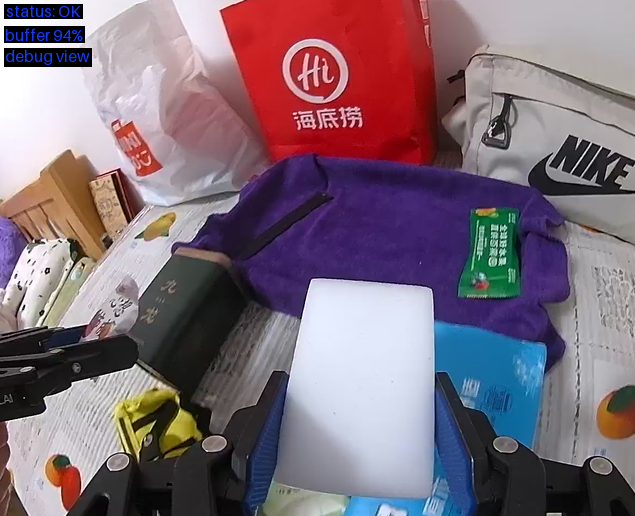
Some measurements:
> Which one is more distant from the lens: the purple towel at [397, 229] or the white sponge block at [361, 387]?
I think the purple towel.
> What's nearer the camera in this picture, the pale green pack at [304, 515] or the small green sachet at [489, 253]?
The pale green pack is nearer.
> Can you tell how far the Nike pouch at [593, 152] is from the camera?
I'd estimate 24.1 centimeters.
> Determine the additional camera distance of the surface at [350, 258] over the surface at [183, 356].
Something like 7.8 centimeters.
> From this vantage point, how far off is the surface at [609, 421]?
Somewhere near 15.1 centimeters.
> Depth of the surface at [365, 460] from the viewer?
The camera is 8.9 centimeters from the surface at [365, 460].
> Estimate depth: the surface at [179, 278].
It's roughly 28.7 centimeters from the lens.
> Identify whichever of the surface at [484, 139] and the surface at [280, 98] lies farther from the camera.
The surface at [280, 98], by depth.
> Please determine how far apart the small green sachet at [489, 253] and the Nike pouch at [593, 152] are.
Approximately 16.2 centimeters.
